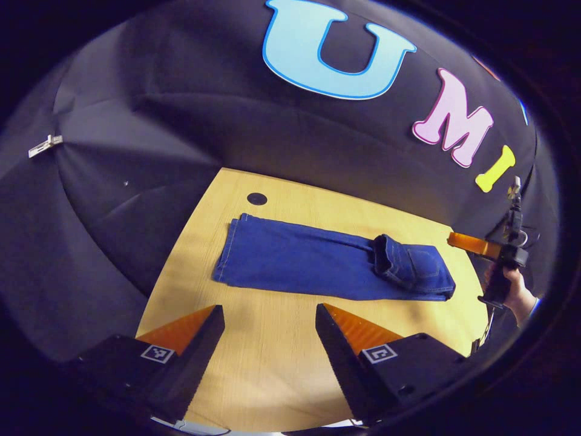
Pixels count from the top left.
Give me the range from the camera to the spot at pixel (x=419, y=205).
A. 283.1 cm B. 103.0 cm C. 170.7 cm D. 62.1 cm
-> D
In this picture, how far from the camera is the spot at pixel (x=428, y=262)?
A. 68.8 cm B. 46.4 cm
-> B
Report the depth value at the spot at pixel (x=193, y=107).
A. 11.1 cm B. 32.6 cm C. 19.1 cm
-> B
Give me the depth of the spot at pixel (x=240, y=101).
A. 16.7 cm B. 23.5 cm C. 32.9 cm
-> C
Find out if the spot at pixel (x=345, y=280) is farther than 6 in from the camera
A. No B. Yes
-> B
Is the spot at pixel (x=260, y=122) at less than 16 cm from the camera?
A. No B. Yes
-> A
